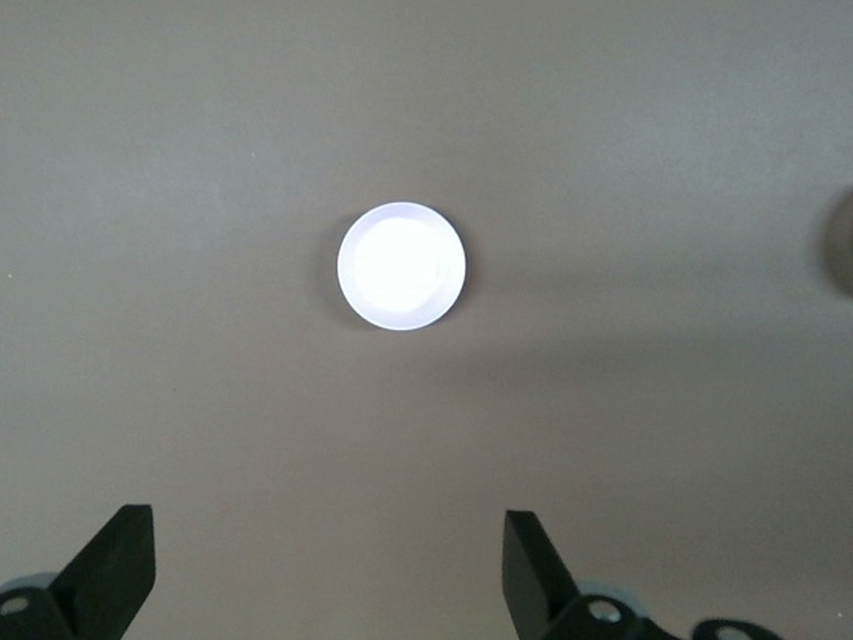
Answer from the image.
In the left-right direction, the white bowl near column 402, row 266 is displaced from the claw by 45mm to the right.
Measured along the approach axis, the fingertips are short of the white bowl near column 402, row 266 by 438mm.
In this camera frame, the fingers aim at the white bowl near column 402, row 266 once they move up.
